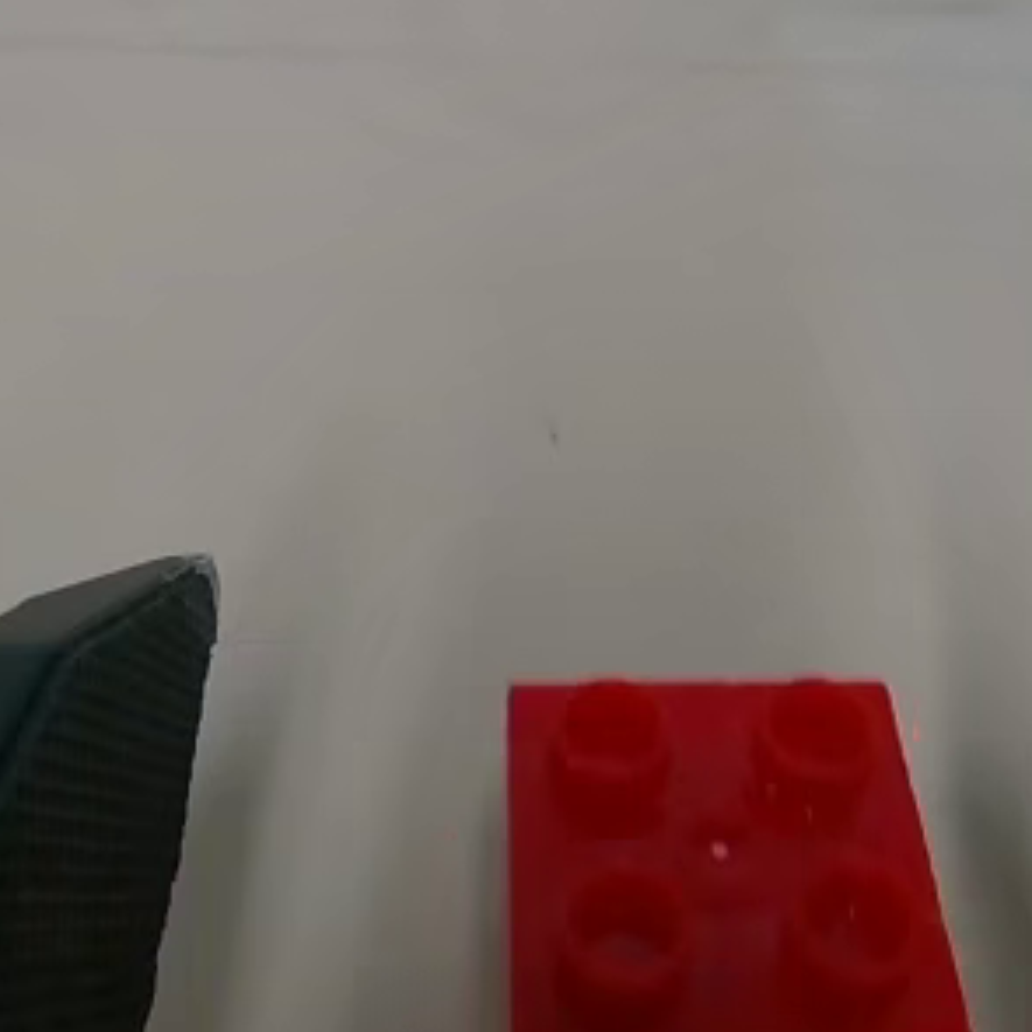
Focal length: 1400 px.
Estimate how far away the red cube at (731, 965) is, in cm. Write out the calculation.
True size ≈ 2.7 cm
Edge pixels: (512, 965), (956, 965)
Size in the image = 956 - 512 = 444 px
Depth = focal length × true size / size in the image = 1400 × 2.7 / 444 = 8.5 cm
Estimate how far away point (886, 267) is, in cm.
19.2
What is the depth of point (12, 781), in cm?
6.7
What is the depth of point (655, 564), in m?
0.152
